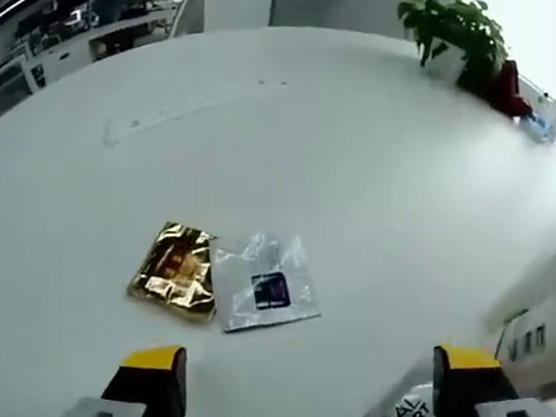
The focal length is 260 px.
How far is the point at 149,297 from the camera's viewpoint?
0.15 meters

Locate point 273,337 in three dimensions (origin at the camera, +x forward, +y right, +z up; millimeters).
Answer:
(140, -4, -74)

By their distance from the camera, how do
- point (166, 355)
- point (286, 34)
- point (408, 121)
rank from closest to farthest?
point (166, 355) < point (408, 121) < point (286, 34)

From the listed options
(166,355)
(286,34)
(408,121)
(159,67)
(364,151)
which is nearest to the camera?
(166,355)

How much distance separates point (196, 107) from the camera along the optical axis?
12.63 inches

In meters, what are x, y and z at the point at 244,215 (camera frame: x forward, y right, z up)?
(0.200, -0.026, -0.005)

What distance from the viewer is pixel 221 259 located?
0.17m

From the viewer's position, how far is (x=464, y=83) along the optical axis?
2.093ft

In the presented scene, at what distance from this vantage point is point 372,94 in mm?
403

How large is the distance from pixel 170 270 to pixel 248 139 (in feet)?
0.53

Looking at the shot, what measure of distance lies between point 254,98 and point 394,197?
0.763ft

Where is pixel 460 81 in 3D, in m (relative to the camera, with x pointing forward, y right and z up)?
(0.636, 0.577, 0.443)

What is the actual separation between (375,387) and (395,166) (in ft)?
0.72

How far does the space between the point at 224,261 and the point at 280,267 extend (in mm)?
38

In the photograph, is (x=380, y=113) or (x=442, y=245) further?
(x=380, y=113)

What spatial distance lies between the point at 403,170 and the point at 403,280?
13.8 cm

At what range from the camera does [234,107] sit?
0.32m

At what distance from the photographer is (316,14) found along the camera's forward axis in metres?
2.36

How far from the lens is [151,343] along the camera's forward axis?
130 millimetres

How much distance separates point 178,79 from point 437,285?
18.52 inches

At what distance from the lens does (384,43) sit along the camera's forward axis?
891 millimetres

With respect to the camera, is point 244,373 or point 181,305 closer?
point 244,373
